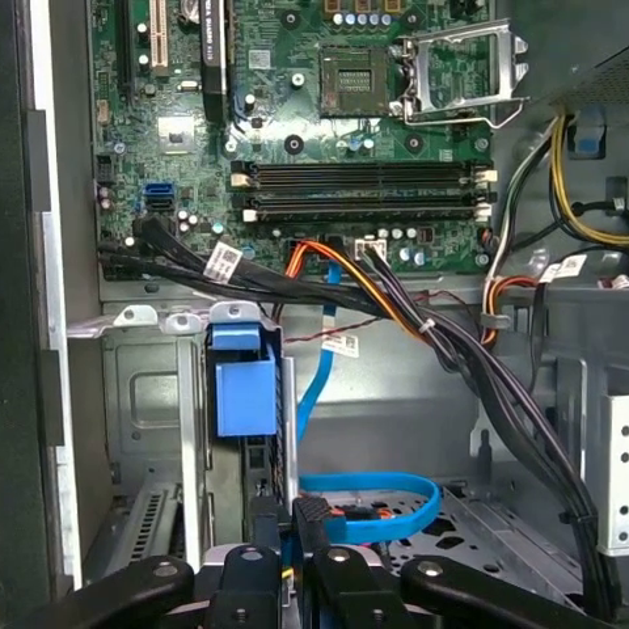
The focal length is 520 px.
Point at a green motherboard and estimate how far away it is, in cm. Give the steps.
Location: (312, 79)
Endpoints: (95, 136), (490, 136)
Size in pixels = 490 - 95 = 395 px
Real size ≈ 24.6 cm
Distance = focal length × real size / size in pixels = 520 × 24.6 / 395 = 32.4 cm
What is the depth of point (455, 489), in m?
0.35
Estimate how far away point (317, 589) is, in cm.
10.8
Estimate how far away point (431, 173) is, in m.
0.32
